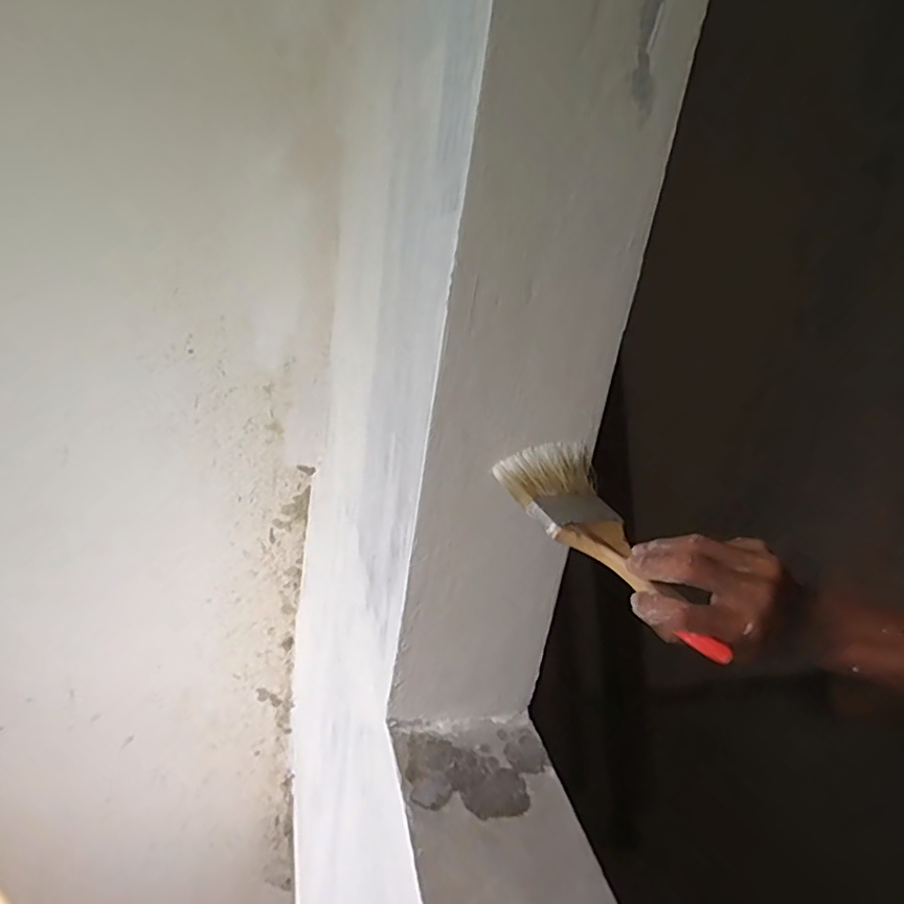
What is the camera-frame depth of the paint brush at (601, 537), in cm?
42.7
